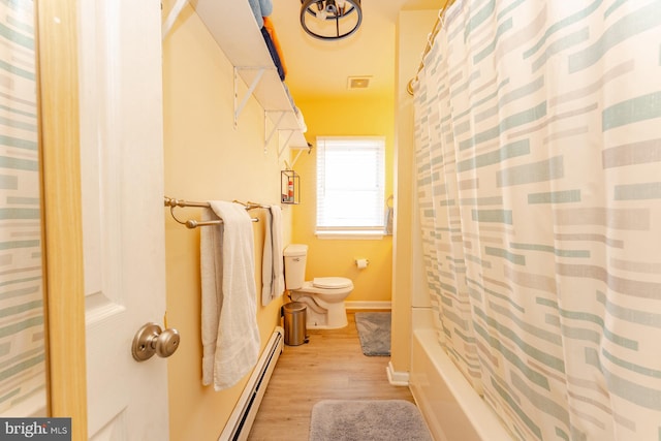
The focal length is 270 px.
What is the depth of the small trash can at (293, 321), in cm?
235.0
